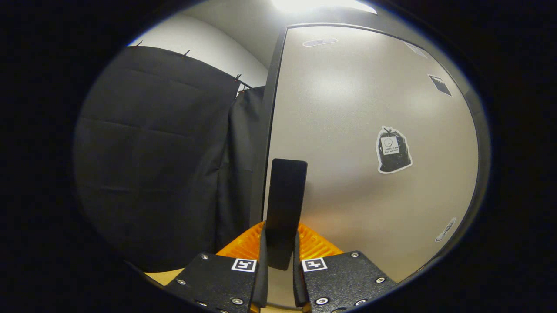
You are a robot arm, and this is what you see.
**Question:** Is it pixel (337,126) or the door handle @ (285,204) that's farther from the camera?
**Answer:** I'd go with pixel (337,126).

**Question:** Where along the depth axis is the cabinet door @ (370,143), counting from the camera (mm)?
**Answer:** 123 mm from the camera.

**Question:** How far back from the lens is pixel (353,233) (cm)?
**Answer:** Around 11.9 cm.

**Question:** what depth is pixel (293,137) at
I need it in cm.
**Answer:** Looks like 15.5 cm.

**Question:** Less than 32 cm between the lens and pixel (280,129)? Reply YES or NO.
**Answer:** YES

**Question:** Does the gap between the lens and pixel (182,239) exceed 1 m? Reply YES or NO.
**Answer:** NO

